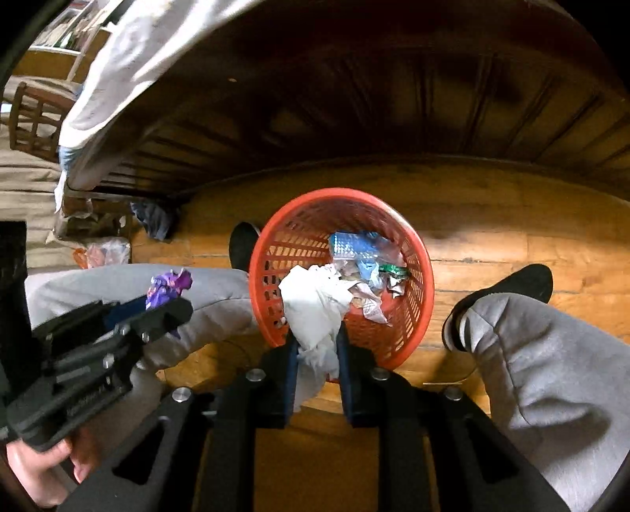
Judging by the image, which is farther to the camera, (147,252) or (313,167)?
(147,252)

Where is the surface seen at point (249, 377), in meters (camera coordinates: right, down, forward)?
(-0.023, 0.038, 0.077)

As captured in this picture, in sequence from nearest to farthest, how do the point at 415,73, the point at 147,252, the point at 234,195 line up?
the point at 415,73
the point at 234,195
the point at 147,252

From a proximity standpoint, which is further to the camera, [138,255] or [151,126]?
[138,255]

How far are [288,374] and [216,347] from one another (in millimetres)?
842

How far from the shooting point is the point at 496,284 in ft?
1.359

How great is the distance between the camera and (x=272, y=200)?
25.34 inches

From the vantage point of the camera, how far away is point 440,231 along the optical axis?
1.576ft

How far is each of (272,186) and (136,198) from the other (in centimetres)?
49.6

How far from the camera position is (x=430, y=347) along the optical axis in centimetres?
52.0

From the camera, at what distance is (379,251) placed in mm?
505

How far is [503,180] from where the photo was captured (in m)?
0.404

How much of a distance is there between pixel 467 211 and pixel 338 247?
0.306 m

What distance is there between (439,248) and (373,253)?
15.4 centimetres

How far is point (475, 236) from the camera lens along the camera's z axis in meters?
0.448

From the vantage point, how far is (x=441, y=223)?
0.478m

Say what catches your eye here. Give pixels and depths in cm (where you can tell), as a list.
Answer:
- white crumpled tissue (315, 307)
- dark cloth (156, 221): 80.0 cm
- basket (417, 299)
- wrapper (169, 288)
- white sheet (130, 67)

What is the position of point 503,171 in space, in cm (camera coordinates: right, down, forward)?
(43.6, -22.5, 40.1)
